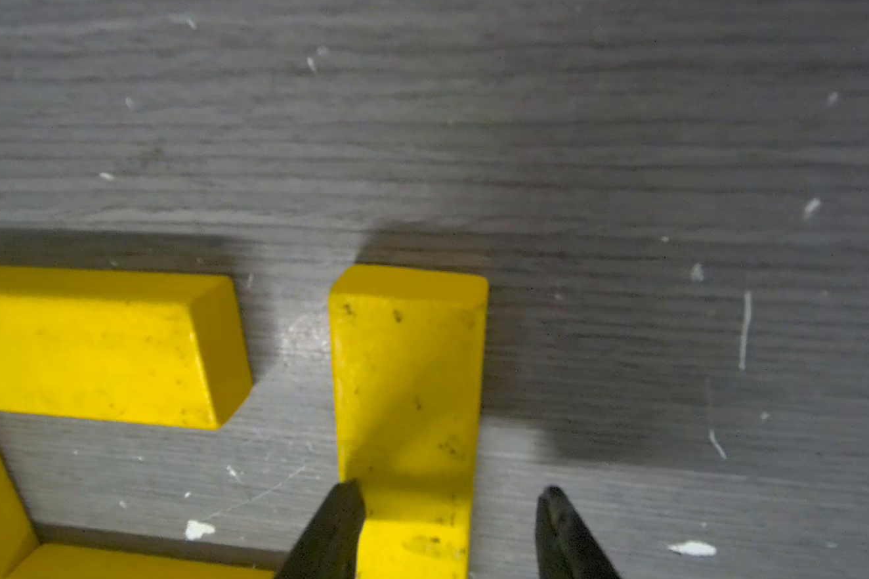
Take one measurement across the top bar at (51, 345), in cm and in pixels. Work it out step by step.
True size ≈ 3.2 cm
Edges: (48, 416), (55, 268)
Size in the image = √((55 - 48)² + (416 - 268)²) = 148 px
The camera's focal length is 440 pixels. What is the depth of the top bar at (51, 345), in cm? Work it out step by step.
Depth = focal length · true size / size in the image = 440 · 3.2 / 148 = 9.5 cm
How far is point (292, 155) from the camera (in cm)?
8.6
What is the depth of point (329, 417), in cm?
10.8
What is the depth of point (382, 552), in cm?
9.9
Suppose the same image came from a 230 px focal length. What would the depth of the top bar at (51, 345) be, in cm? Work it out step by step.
Depth = focal length · true size / size in the image = 230 · 3.2 / 148 = 5.0 cm
